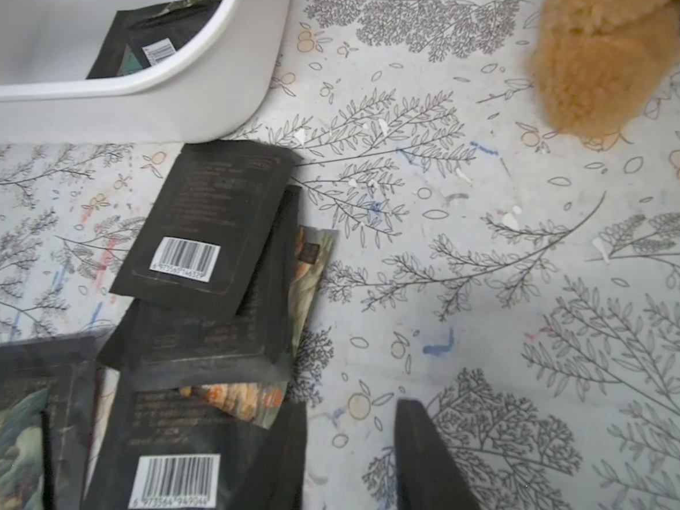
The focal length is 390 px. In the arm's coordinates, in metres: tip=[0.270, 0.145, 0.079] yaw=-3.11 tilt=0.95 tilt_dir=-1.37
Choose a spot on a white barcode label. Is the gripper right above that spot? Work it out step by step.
White barcode label: pixel (176, 480)
Spot straight below the gripper: (390, 418)
Offset right in the picture ≈ -0.083 m
Offset up in the picture ≈ -0.021 m
Picture right, in the arm's axes = (cos(yaw), sin(yaw)) = (cos(-3.11), sin(-3.11)) = (-1.000, -0.032)
Picture up, in the arm's axes = (-sin(yaw), cos(yaw)) = (0.032, -1.000)
Move = offset right × picture right + offset up × picture up = -0.083 × (-1.000, -0.032) + (-0.021) × (0.032, -1.000) = (0.082, 0.024) m
Target = tip + move = (0.270, 0.145) + (0.082, 0.024) = (0.352, 0.169) m
Distance to move = √(0.082² + 0.024²) = 0.085 m
Lined up (within 0.02 m)? 0.085 ≥ 0.02, so no
